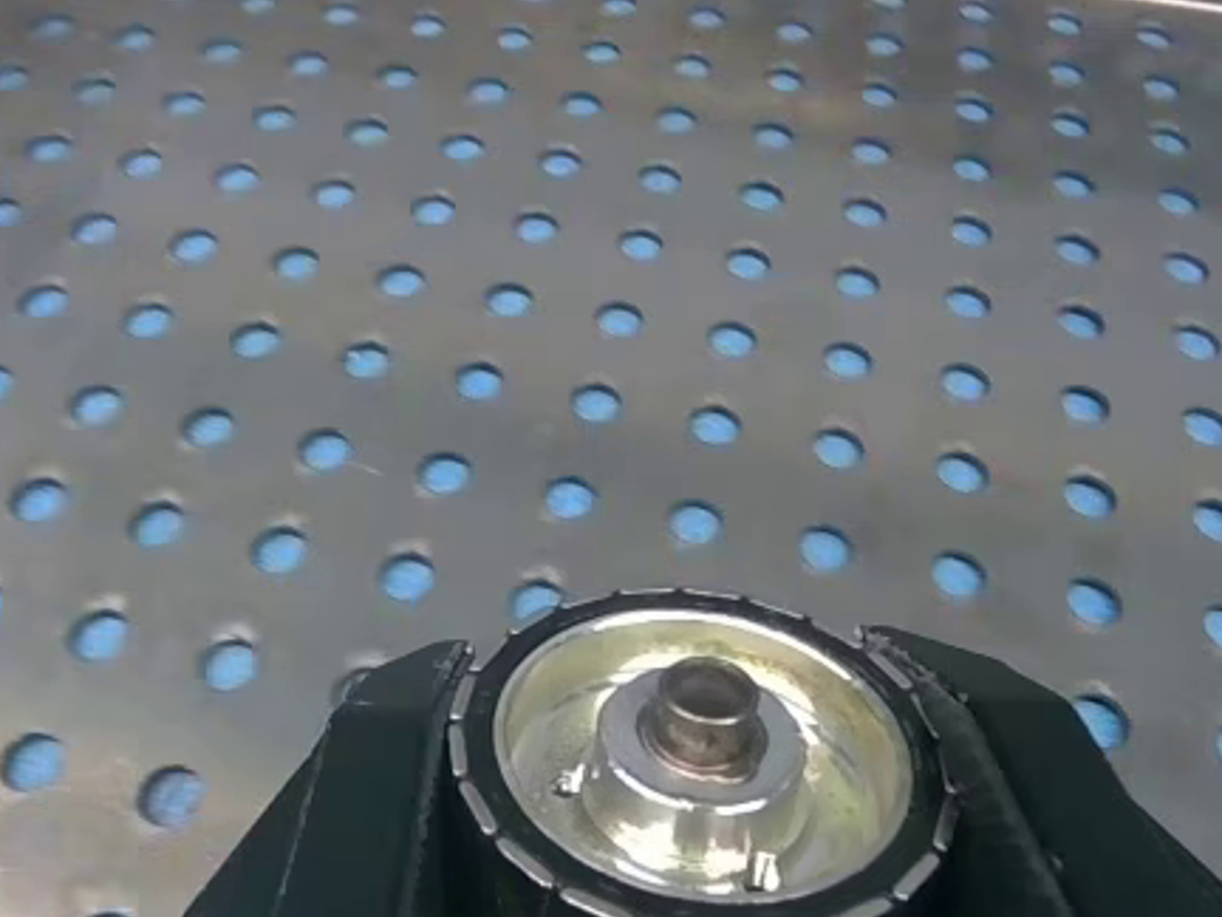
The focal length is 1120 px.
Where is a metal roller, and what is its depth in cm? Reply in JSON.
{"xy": [705, 813], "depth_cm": 7.5}
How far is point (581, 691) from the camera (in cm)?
8.9
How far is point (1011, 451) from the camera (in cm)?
15.2
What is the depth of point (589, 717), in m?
0.087
